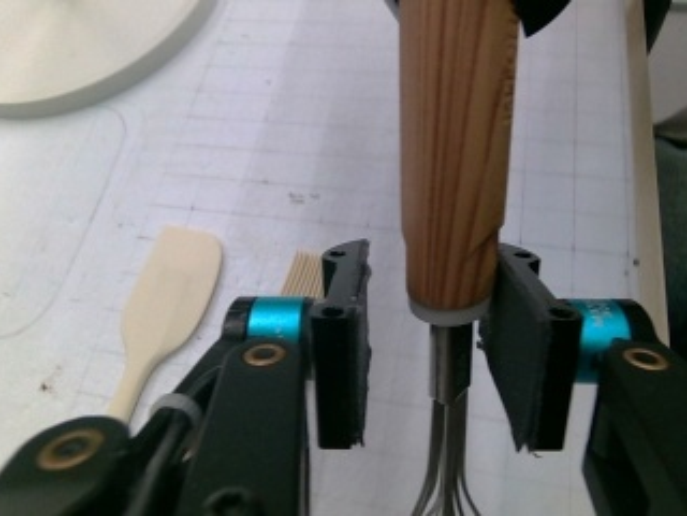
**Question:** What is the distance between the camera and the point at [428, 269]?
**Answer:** ~8.6cm

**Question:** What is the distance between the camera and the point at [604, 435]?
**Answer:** ~6.7cm

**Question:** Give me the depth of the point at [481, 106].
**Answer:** ~7.5cm

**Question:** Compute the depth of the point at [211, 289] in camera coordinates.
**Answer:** ~22.9cm

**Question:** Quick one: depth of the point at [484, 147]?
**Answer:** ~7.7cm

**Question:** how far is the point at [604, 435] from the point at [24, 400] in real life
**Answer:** ~24.8cm

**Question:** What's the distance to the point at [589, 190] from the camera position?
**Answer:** ~21.4cm

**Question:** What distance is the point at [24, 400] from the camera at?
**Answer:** ~22.6cm

